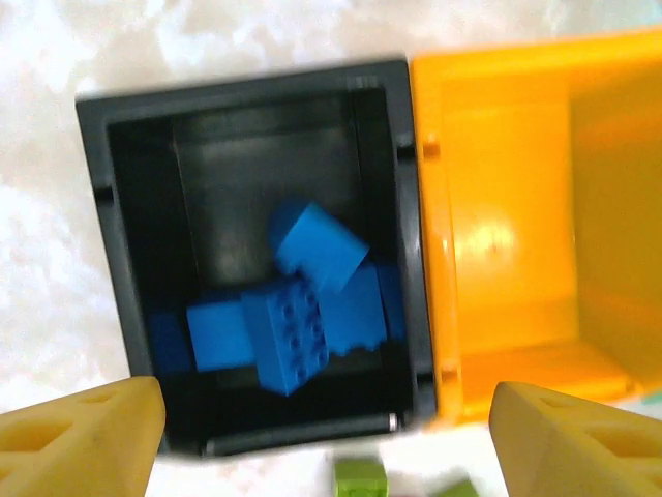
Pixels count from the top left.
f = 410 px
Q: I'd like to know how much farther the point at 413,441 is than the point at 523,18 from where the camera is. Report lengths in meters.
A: approx. 0.042 m
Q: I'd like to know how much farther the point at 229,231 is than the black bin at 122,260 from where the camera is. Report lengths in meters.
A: approx. 0.076 m
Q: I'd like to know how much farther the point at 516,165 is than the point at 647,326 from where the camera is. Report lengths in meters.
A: approx. 0.038 m
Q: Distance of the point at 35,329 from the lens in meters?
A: approx. 0.234 m
